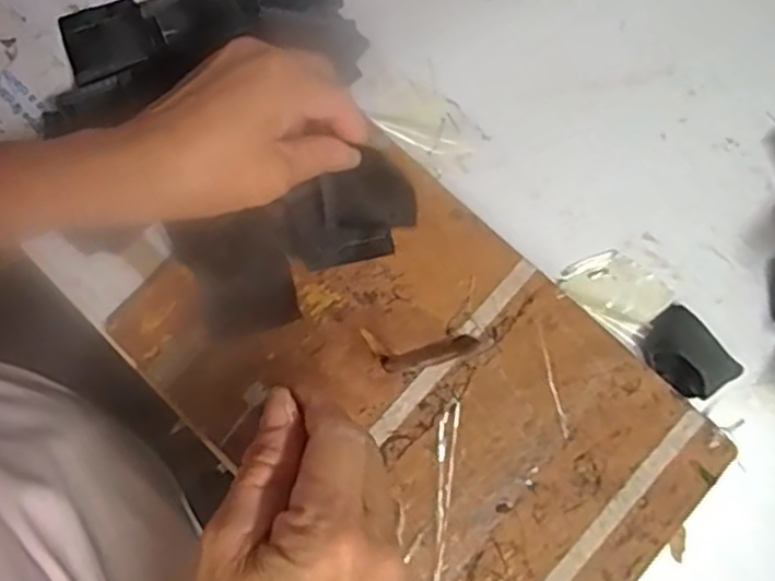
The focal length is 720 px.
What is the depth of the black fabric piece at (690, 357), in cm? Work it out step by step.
Opposite edges: (654, 318), (719, 390)
Physical size ~ 4.9 cm
Size in the image = sqrt((719 - 654)**2 + (390 - 318)**2) = 97 px
Distance = focal length * physical size / size in the image = 720 * 4.9 / 97 = 36.4 cm
